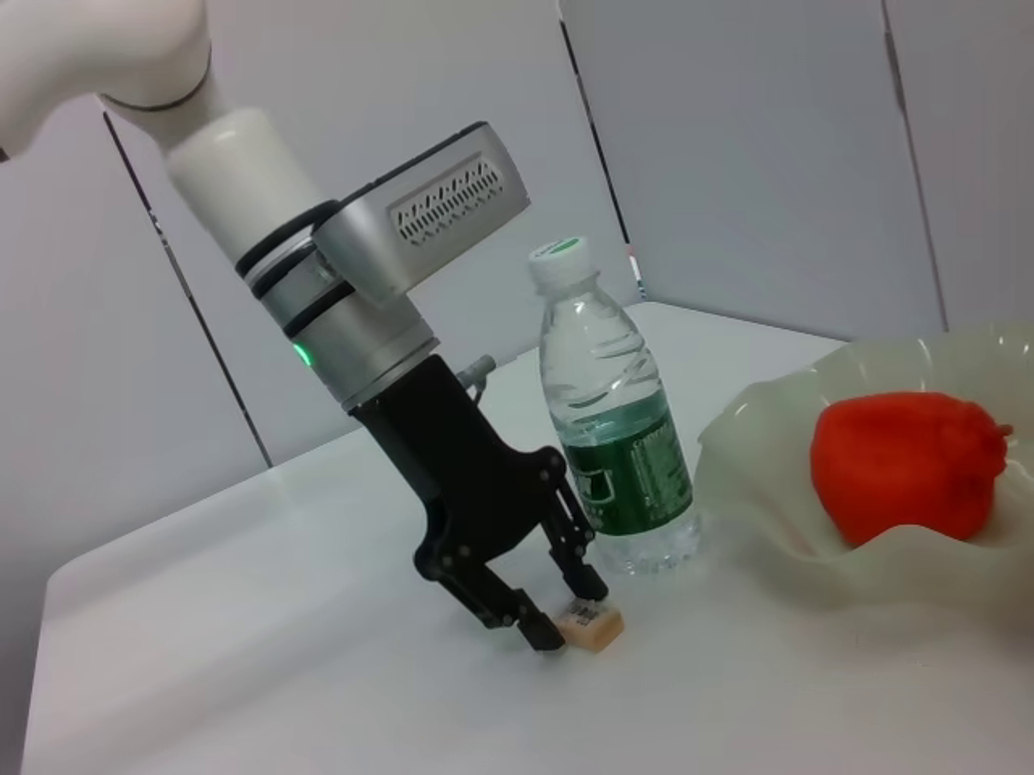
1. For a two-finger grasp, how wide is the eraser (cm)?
2.8cm
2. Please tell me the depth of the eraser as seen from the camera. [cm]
47.0cm
